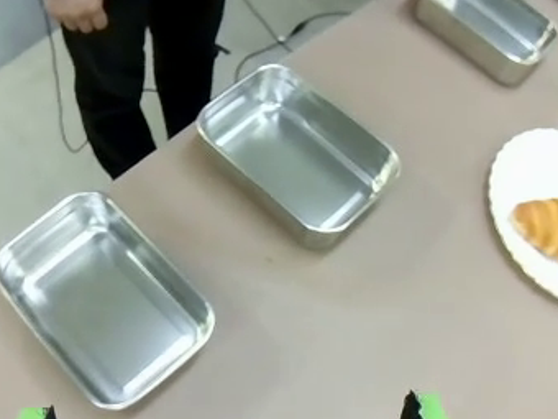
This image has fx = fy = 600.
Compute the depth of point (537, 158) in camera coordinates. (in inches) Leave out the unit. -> 25.9
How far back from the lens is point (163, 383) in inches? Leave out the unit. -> 19.8
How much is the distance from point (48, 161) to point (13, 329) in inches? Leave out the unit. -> 49.4
